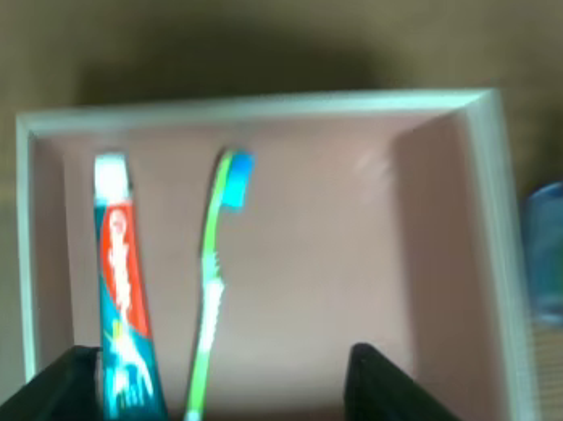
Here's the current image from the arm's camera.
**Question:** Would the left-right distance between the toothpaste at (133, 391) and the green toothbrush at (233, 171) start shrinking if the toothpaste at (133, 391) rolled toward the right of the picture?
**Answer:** yes

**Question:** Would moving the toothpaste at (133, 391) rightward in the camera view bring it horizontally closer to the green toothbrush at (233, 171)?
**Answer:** yes

